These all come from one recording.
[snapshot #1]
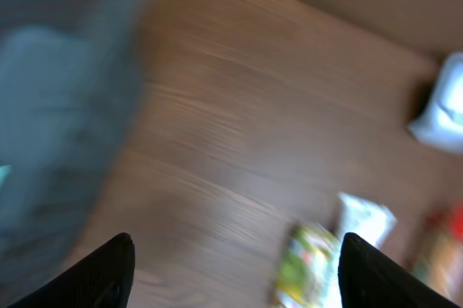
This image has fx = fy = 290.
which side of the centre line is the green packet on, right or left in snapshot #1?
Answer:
right
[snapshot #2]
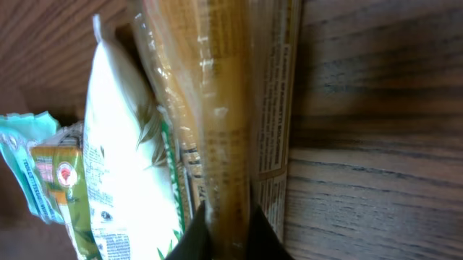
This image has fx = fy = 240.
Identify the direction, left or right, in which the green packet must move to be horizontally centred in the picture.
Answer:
right
